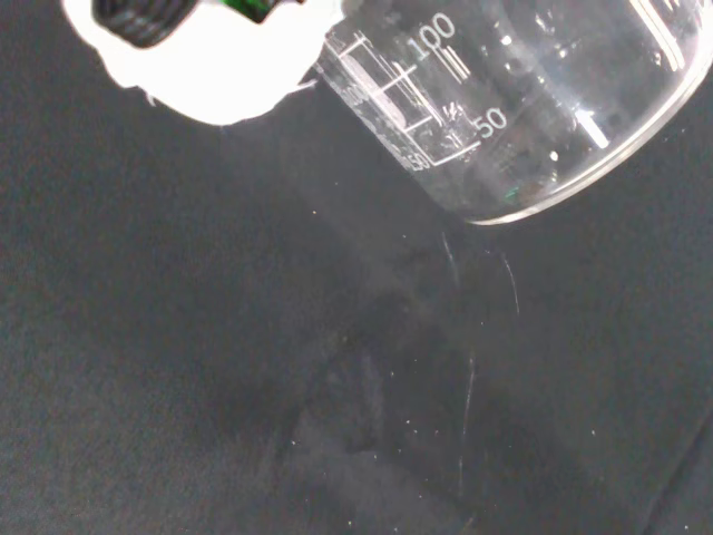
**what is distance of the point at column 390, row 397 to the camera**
30.5 centimeters

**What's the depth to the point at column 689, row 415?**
39.3 centimeters

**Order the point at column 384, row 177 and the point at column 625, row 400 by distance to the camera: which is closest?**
the point at column 384, row 177

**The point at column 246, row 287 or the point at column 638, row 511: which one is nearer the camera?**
the point at column 246, row 287

